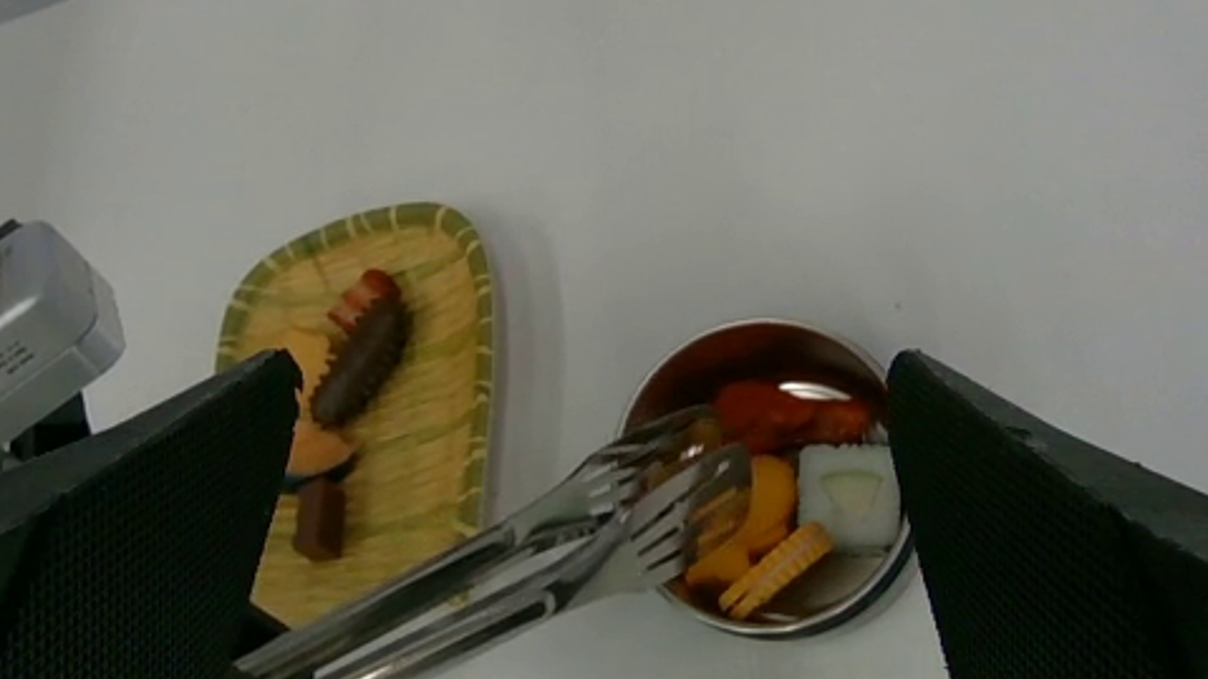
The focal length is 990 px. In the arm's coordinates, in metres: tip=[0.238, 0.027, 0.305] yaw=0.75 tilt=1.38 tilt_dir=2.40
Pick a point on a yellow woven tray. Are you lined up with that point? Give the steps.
Yellow woven tray: pixel (414, 490)
Spot straight below the gripper: (851, 588)
Gap right in the image ≈ -0.206 m
Gap up in the image ≈ 0.059 m
Image right, in the arm's axes = (cos(yaw), sin(yaw)) = (cos(0.75), sin(0.75)) = (0.732, 0.682)
Image up, in the arm's axes = (-sin(yaw), cos(yaw)) = (-0.682, 0.732)
Move = gap right * image right + gap up * image up = -0.206 * (0.732, 0.682) + 0.059 * (-0.682, 0.732) = (-0.191, -0.097) m
New position = tip + move = (0.238, 0.027) + (-0.191, -0.097) = (0.047, -0.070) m
Length of the move = sqrt((-0.191)^2 + (-0.097)^2) = 0.214 m
Lined up (within 0.02 m)? 0.214 >= 0.02, so no
